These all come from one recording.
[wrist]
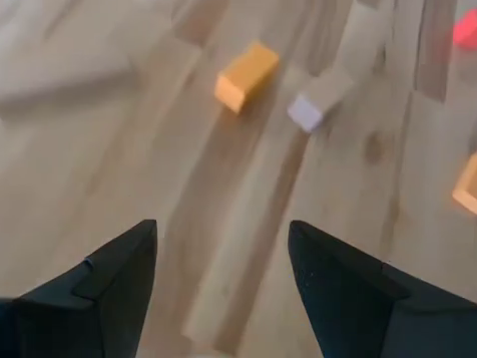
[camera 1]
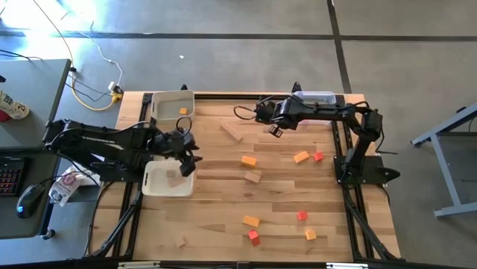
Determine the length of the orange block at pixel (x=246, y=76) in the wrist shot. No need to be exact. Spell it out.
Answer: sixty-eight millimetres
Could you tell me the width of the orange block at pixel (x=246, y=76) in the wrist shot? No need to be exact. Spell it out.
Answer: thirty-five millimetres
